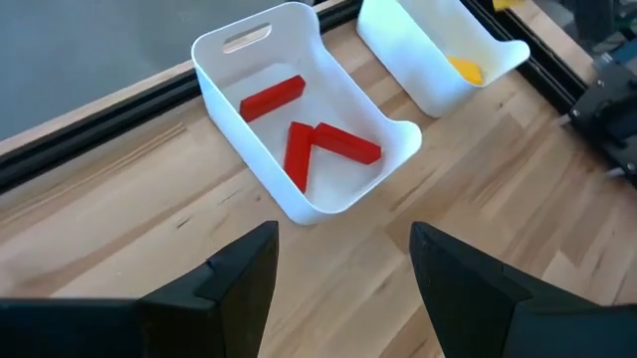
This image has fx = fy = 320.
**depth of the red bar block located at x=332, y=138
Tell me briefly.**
It's 34 cm away.

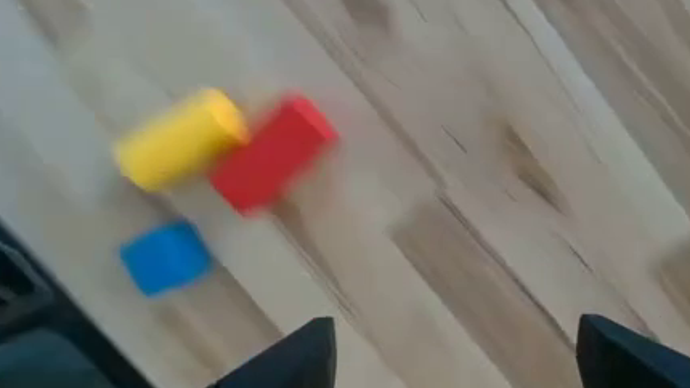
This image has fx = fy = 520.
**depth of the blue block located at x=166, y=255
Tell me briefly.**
It's 27 cm away.

